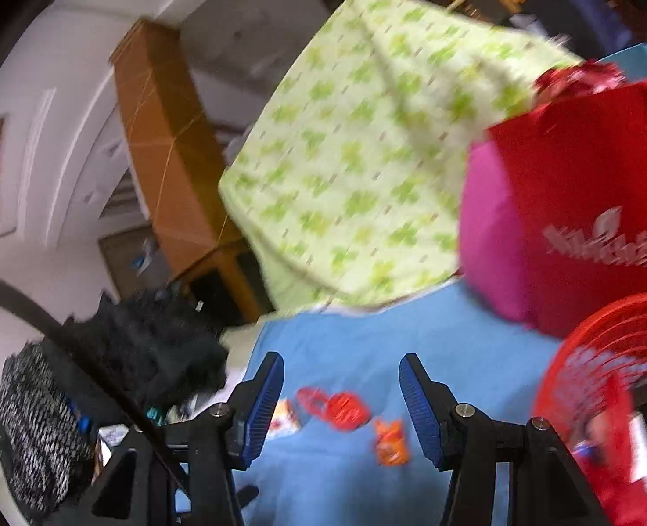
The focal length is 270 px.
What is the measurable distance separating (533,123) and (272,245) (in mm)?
1016

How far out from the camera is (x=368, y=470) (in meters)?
0.26

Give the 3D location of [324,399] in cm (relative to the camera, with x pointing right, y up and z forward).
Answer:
(0.0, -23.7, 42.8)

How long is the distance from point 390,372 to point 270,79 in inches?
147.04

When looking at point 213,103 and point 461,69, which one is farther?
point 213,103

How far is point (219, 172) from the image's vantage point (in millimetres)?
1292

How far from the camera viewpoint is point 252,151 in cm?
118.6

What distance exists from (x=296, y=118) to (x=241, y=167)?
1.161 ft

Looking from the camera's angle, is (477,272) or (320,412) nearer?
(320,412)

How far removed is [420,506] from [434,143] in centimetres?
87.0

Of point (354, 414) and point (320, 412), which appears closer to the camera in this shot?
point (354, 414)

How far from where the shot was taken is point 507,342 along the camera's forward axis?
35.0cm

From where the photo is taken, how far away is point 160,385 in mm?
630

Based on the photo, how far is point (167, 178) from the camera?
1.11 metres

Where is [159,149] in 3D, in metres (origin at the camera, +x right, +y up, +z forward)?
(-0.824, 0.584, 1.083)

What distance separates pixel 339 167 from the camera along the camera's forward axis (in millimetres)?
1044

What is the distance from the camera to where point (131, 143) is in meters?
1.13

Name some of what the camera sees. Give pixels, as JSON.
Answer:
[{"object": "red bag", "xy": [598, 196]}, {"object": "red basket", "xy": [616, 332]}]
